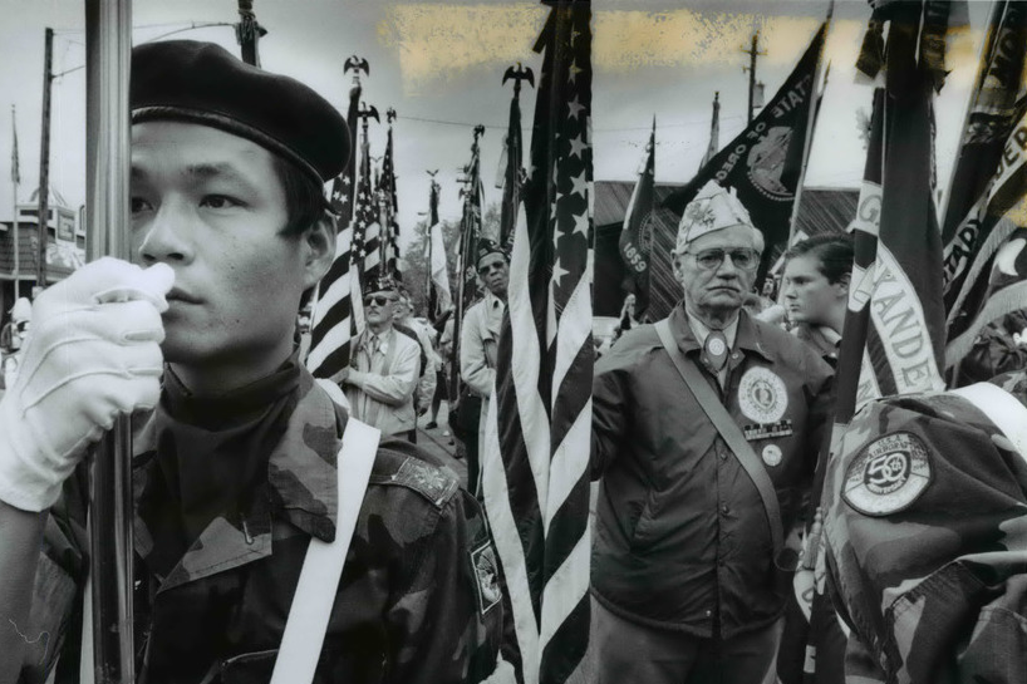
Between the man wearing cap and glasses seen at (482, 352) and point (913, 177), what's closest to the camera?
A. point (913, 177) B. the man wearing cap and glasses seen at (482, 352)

A.

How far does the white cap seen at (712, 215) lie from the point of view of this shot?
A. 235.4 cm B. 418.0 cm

A.

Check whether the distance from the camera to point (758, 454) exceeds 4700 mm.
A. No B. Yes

A.

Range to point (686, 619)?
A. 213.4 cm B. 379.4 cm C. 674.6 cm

A.

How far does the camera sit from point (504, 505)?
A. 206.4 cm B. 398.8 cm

A.

